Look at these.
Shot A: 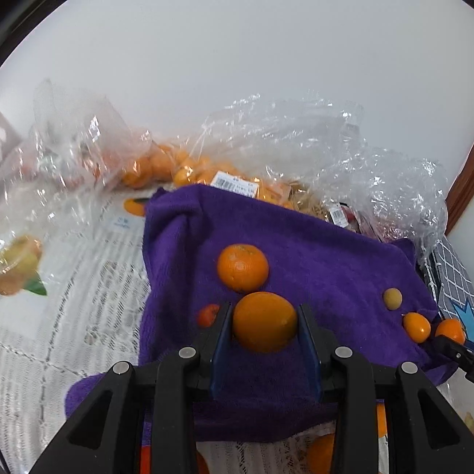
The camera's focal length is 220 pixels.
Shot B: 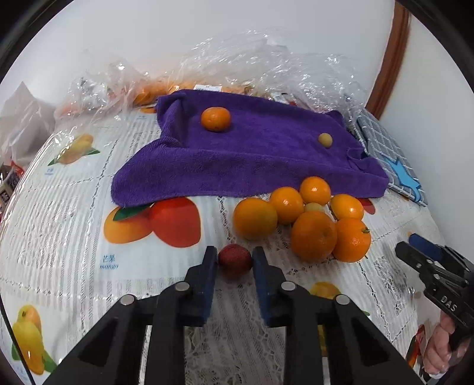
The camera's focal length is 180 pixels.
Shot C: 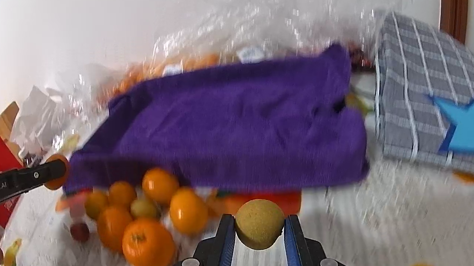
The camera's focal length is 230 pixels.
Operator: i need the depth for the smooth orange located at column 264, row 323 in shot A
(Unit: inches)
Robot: The depth is 4.2 inches.
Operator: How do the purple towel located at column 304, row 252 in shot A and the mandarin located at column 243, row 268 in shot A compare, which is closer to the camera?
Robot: The mandarin is closer to the camera.
